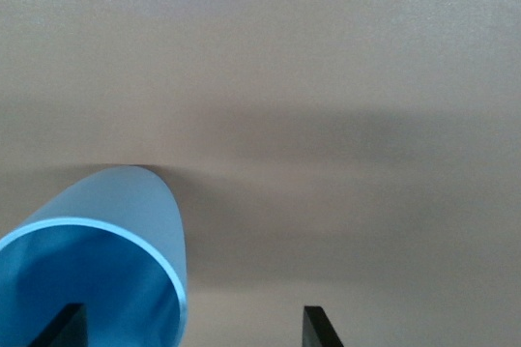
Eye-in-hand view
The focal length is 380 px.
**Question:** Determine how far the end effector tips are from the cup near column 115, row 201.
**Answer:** 0.062 meters

